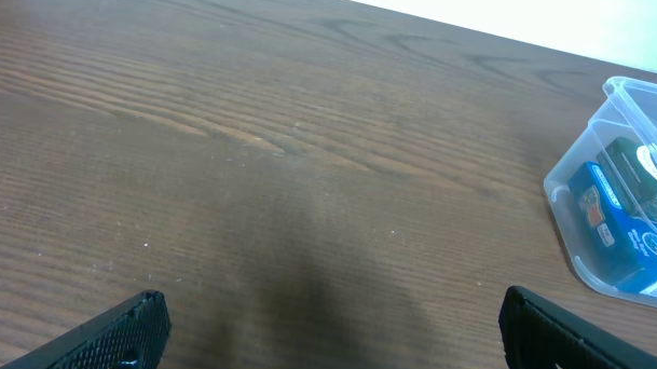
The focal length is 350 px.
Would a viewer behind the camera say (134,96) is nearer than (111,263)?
No

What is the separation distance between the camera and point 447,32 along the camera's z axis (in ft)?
1.604

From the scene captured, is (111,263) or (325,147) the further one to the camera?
(325,147)

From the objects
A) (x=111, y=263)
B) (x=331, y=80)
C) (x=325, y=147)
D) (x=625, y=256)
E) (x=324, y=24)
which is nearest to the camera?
(x=111, y=263)

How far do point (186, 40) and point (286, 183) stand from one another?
8.54 inches

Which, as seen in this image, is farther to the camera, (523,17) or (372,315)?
(523,17)

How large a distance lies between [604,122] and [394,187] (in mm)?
151

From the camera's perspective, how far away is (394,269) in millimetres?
227

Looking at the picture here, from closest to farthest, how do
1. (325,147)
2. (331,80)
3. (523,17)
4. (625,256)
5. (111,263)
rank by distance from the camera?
(111,263)
(625,256)
(325,147)
(331,80)
(523,17)

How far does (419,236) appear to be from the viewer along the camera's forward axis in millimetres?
247

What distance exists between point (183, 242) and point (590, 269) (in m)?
0.271

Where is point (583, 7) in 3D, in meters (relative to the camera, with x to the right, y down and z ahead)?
(0.348, -0.243, 0.475)

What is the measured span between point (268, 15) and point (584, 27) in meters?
0.444

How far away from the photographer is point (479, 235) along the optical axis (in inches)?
10.13

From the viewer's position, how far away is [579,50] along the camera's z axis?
1.698ft

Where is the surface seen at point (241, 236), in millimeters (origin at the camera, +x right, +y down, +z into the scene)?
(-55, 33, 222)

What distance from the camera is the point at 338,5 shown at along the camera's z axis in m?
0.486

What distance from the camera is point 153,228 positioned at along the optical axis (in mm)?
215

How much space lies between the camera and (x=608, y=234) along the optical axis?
0.751ft

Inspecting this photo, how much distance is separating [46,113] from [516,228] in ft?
1.210

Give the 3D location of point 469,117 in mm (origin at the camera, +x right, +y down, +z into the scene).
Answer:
(145, -69, 360)

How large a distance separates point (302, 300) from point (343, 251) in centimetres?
4.3

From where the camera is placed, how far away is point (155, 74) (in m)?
0.316
